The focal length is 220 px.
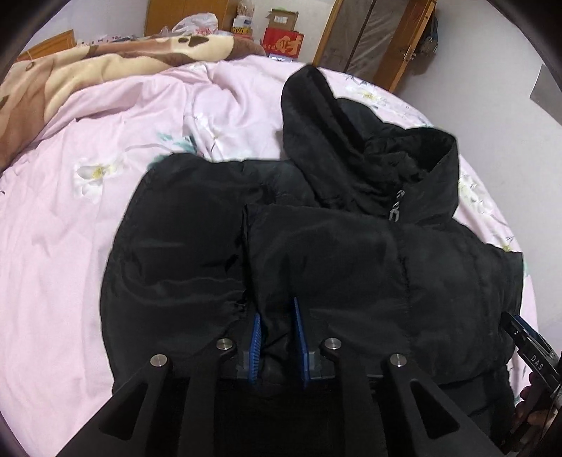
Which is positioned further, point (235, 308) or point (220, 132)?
point (220, 132)

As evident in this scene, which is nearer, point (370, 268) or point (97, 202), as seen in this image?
point (370, 268)

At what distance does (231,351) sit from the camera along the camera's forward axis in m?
0.07

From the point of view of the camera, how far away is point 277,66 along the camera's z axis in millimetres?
574

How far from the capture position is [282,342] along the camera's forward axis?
10.2 cm

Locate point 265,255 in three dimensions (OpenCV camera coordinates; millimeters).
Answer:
(-8, 5, 116)

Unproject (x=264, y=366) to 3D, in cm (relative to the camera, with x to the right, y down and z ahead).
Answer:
(-0.7, 5.9, 9.4)

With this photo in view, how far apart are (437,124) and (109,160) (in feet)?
6.79

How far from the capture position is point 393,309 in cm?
12.4

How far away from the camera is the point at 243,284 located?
12.0 cm

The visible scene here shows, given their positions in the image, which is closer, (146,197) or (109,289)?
(109,289)

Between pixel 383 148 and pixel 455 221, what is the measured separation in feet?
0.52

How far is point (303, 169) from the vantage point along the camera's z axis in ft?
0.70

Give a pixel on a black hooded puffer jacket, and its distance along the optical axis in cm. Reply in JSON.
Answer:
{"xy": [352, 252], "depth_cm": 12.7}

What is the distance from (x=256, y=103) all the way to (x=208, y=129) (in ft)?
0.46

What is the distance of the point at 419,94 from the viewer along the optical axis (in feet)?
4.59

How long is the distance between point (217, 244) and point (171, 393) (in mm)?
89

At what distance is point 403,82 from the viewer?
1615mm

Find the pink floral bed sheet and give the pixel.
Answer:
(71,246)
